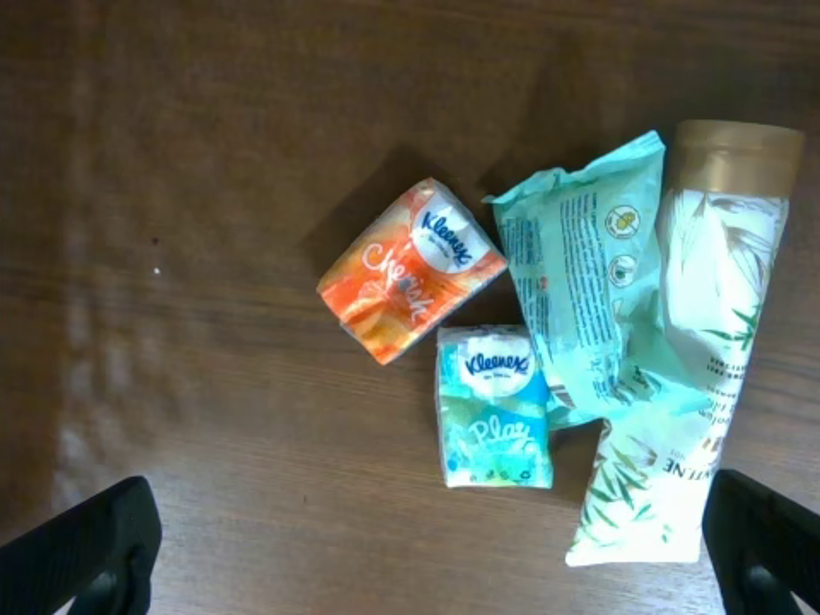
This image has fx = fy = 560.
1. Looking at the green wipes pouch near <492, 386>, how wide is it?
Side to side, the width of the green wipes pouch near <492, 386> is about 5.0 centimeters.
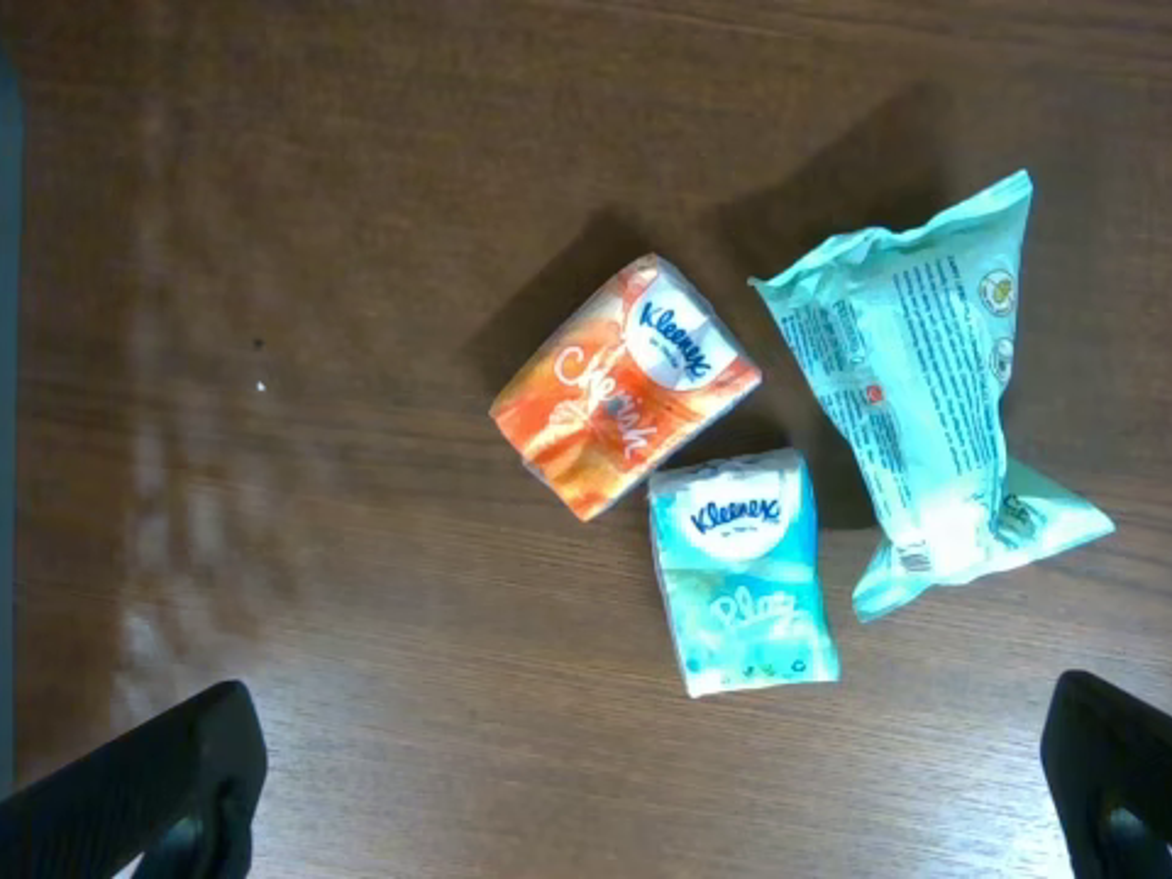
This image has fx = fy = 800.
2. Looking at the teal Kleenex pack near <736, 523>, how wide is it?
Side to side, the width of the teal Kleenex pack near <736, 523> is about 5.0 centimeters.
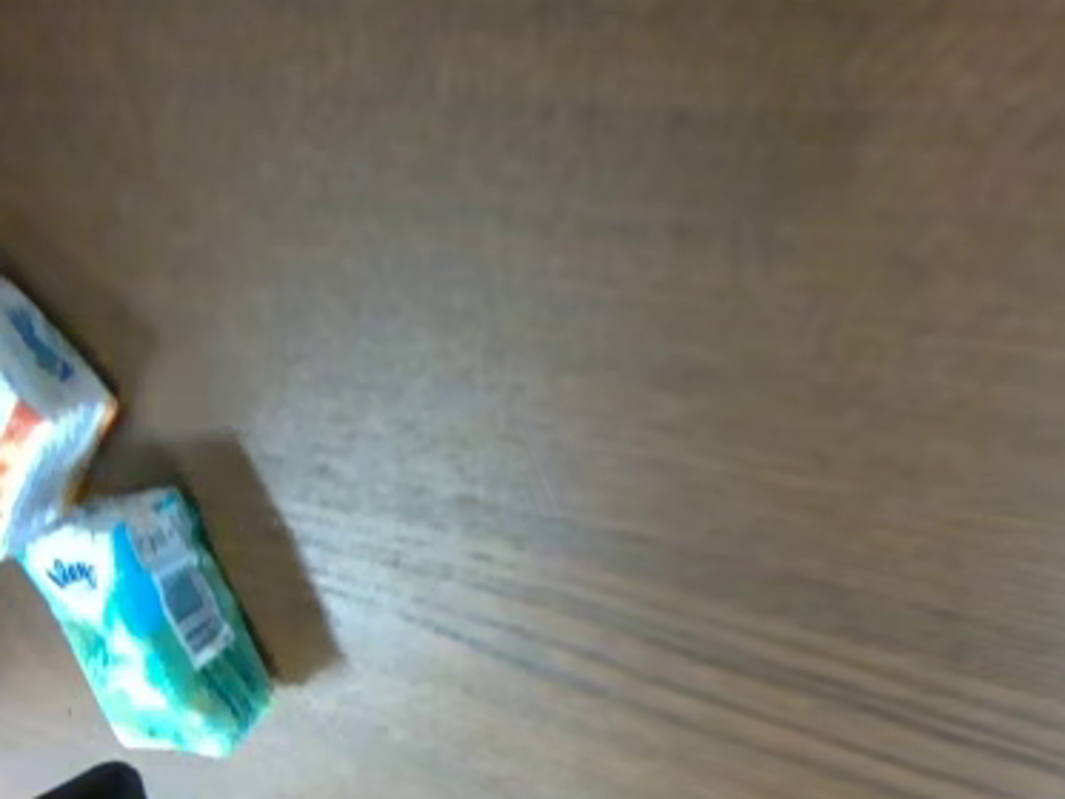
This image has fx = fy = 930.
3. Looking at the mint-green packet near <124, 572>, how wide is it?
Side to side, the width of the mint-green packet near <124, 572> is about 4.6 centimeters.
